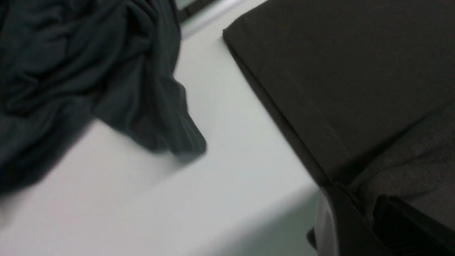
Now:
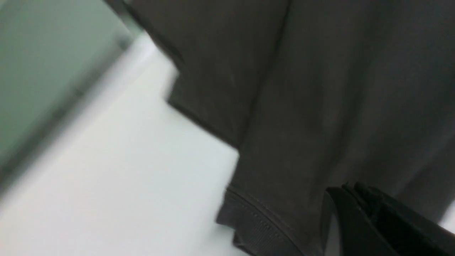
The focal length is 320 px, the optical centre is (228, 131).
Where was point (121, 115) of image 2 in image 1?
out of view
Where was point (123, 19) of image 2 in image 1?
out of view
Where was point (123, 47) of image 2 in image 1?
out of view
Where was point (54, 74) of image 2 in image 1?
out of view
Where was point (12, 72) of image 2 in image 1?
out of view
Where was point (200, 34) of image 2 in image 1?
out of view
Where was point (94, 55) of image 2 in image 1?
out of view
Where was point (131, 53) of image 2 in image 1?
out of view
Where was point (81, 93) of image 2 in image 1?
out of view
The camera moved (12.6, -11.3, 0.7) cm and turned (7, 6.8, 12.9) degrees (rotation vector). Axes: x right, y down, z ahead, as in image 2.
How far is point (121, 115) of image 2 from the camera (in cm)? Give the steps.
Same point in image 1: out of view, so can't triangulate
Depth by eye ~ 25.5 cm
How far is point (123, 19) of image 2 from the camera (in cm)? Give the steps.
Same point in image 1: out of view, so can't triangulate
Depth by eye ~ 26.0 cm
